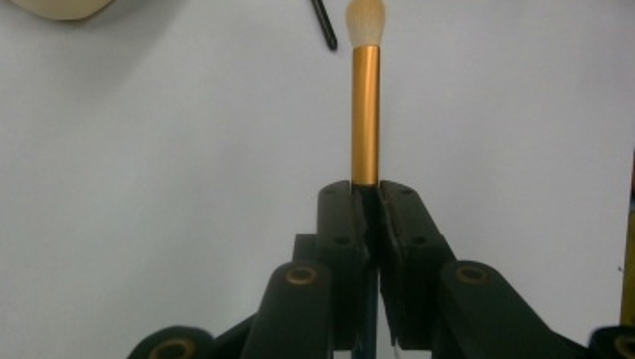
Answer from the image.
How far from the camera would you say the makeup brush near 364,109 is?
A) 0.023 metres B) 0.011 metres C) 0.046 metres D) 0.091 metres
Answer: D)
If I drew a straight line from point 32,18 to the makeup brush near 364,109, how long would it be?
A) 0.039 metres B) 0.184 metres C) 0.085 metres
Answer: B)
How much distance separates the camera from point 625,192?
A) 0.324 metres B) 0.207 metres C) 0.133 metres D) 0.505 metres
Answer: B)
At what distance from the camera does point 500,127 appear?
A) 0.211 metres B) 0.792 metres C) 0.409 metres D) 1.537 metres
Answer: A)
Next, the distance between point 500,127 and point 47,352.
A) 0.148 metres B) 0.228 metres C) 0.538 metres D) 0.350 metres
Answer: B)
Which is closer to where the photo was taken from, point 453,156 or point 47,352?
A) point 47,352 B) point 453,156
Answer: A)
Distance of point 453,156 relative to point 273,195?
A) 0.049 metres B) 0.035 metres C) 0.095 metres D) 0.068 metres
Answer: C)
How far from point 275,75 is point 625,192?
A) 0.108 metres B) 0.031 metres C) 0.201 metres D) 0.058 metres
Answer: C)
